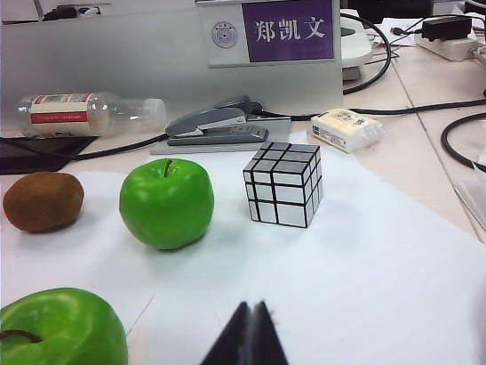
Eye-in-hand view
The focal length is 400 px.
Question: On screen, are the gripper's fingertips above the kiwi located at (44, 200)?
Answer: no

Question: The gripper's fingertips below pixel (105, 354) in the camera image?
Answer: no

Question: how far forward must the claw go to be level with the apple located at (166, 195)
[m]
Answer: 0.204

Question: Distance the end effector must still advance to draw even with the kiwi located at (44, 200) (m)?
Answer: 0.235

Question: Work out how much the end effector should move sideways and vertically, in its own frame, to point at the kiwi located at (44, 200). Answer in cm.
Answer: 22.7 to the left / 15.9 down

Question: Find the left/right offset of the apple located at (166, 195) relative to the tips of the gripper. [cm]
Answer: 9.8 to the left

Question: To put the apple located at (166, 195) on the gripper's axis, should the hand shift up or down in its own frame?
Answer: down

